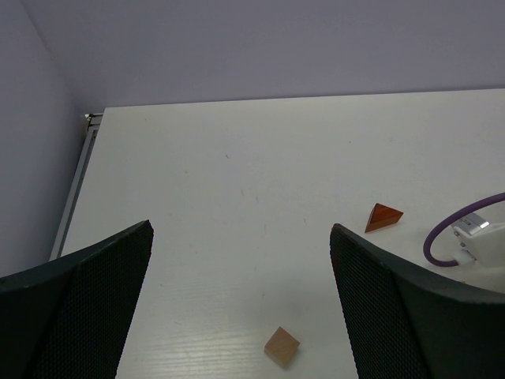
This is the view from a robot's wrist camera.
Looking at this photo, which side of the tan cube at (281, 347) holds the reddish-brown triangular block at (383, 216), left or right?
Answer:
right
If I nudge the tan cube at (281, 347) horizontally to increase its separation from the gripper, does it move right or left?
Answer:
right
